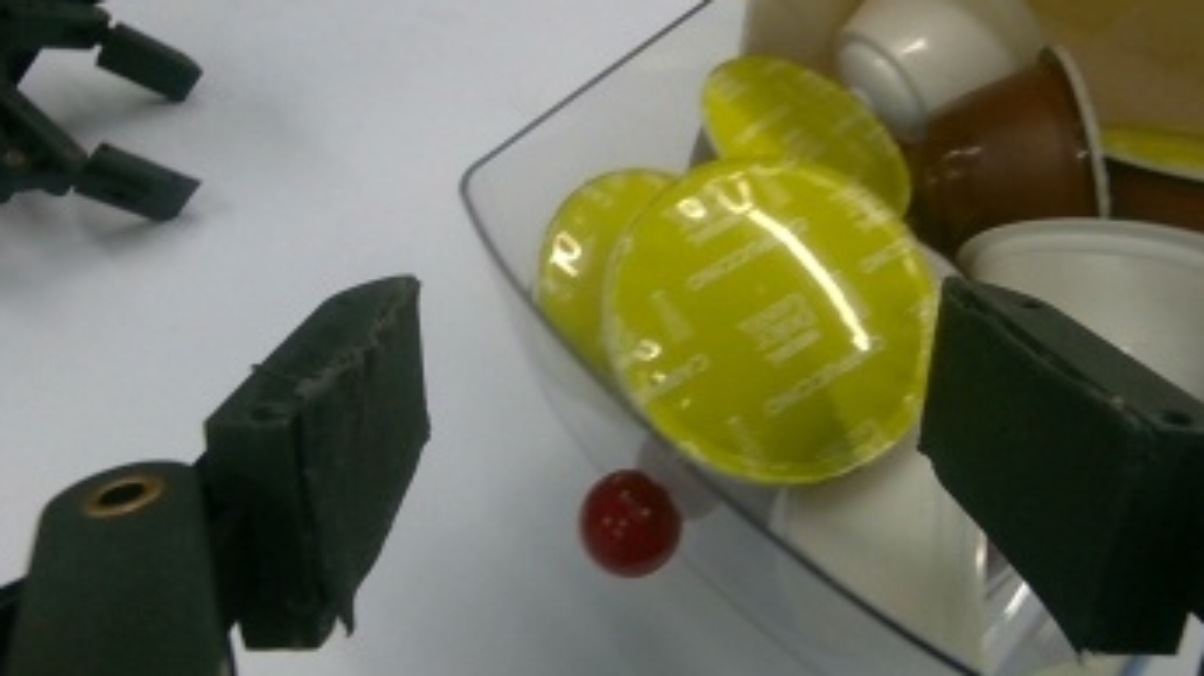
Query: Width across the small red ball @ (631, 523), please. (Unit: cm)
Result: 1.7 centimetres
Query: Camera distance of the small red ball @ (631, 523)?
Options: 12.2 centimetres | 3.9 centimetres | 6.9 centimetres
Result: 12.2 centimetres
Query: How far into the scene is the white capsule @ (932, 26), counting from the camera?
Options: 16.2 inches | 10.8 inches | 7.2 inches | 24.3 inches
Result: 7.2 inches
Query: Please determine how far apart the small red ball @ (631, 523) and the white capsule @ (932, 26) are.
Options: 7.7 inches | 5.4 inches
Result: 5.4 inches
